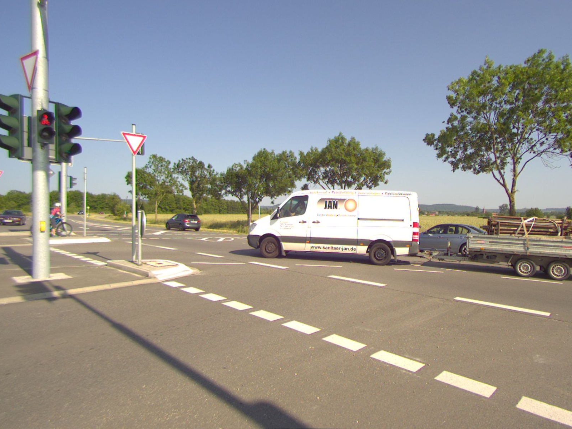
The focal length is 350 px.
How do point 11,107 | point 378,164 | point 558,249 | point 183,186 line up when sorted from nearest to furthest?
point 11,107 < point 558,249 < point 378,164 < point 183,186

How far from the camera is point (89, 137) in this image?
20886 mm

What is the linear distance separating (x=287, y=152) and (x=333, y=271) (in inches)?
1369

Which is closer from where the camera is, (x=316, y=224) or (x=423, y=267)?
(x=423, y=267)

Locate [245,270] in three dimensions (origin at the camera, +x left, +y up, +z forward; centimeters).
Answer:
(96, -130, 860)

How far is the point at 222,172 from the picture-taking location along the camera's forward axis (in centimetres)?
4677

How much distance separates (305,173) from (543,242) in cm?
2726

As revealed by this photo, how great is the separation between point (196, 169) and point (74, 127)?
45907mm

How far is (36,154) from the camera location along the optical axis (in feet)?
23.5

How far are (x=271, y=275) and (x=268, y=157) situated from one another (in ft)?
113

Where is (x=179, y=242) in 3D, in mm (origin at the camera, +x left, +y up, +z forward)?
(4851, -1221, 16511)

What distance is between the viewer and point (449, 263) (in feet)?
36.2

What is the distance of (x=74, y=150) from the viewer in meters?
7.69

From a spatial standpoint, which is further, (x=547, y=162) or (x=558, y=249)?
(x=547, y=162)

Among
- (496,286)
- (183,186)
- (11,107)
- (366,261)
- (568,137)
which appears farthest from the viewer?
(183,186)

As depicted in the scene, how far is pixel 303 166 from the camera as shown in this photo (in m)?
33.1

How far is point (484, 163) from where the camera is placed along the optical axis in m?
25.1

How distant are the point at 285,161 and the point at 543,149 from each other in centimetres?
2678

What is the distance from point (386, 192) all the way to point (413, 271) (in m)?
2.71

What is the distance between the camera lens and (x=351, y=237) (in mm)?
11108

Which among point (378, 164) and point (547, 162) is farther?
point (378, 164)

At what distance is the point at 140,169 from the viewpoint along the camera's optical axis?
74164 millimetres

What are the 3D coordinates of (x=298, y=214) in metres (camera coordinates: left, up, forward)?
(-0.44, -0.01, 11.63)
